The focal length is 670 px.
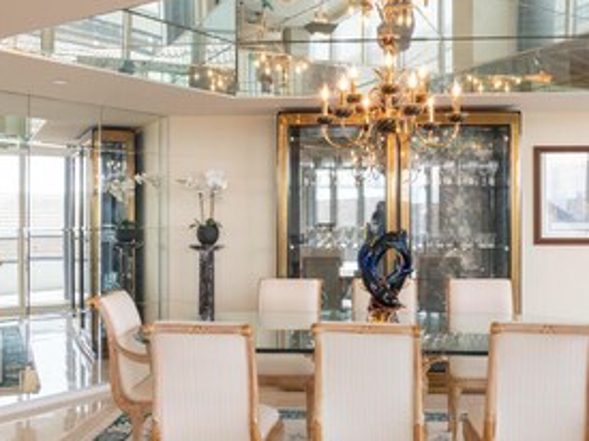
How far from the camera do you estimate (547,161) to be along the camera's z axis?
5614mm

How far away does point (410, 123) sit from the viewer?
3872 millimetres

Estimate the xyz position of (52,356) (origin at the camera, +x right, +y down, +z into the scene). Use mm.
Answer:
(-1881, 1072, 5424)

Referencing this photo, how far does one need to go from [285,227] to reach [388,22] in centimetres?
224

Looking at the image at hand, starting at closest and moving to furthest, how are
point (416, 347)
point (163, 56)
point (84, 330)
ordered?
point (416, 347) < point (163, 56) < point (84, 330)

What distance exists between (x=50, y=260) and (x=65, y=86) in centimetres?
140

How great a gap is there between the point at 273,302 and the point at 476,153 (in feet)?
7.37

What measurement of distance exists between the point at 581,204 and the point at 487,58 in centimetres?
153

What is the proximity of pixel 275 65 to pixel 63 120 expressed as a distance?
172 centimetres

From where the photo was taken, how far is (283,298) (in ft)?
14.7

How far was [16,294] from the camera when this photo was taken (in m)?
5.21

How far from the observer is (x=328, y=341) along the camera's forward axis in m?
2.62

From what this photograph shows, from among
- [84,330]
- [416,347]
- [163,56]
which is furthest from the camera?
[84,330]

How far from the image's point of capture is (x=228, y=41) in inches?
205

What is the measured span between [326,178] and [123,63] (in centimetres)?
194

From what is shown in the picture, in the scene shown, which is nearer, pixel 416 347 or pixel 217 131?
pixel 416 347

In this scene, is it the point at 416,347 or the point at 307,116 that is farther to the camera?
the point at 307,116

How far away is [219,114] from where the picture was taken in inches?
232

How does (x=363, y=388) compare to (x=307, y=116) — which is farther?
(x=307, y=116)

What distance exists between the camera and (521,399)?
2.60 meters

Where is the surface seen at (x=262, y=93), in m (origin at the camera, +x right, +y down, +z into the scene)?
(-0.23, -0.99, 5.28)

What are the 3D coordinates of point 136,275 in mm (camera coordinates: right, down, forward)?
(-1391, 490, 6102)

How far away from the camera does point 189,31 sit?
4.98m
